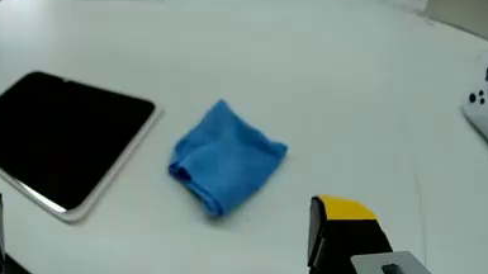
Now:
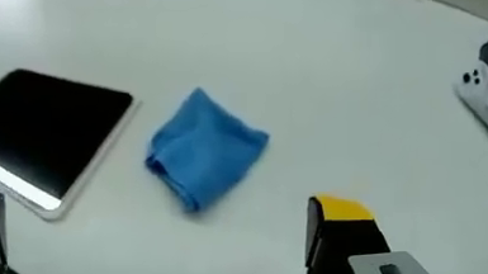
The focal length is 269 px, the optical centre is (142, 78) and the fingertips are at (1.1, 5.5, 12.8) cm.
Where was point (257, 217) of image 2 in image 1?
[275, 224]
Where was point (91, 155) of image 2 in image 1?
[114, 160]
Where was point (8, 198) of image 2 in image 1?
[19, 199]
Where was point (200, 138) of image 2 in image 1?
[223, 147]
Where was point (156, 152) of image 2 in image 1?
[180, 159]
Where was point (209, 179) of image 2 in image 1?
[234, 186]
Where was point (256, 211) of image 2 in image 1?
[274, 218]
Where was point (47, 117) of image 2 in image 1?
[67, 120]
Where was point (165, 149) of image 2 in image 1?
[189, 156]
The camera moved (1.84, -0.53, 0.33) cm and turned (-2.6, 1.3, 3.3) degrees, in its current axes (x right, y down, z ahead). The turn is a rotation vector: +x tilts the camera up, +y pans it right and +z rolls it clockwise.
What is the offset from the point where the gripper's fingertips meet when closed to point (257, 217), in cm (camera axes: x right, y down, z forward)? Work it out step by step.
Match in image 1: (275, 224)
Lens distortion: too large to triangulate
Depth ≈ 16.9 cm
Right of the camera ≈ 8.7 cm
Down from the camera ≈ 10.5 cm
Offset = (right, down, depth) − fingertips = (8.7, 10.5, 16.9) − (1.1, 5.5, 12.8) = (7.6, 5.0, 4.1) cm
Between the fingers? no
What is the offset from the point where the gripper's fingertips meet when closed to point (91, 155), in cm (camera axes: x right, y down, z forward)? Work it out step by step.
Match in image 1: (114, 160)
Lens distortion: small
Without the rotation = (114, 160) rotated by (2.6, -1.3, -3.3) degrees = (113, 149)
Disparity in x = 113 − 91 = 22 px
Pixels from centre = 113 − 142 = -29 px
Depth = (focal length × move right − pixels from centre × move ahead) / disparity = (269 × 1.84 − (-29) × 0.33) / 22 = (494.96 − (-9.57)) / 22 = 504.53 / 22 = 22.9 cm
Right of the camera ≈ -4.5 cm
Down from the camera ≈ 6.9 cm
Offset = (right, down, depth) − fingertips = (-4.5, 6.9, 22.9) − (1.1, 5.5, 12.8) = (-5.6, 1.4, 10.1) cm
Between the fingers? no
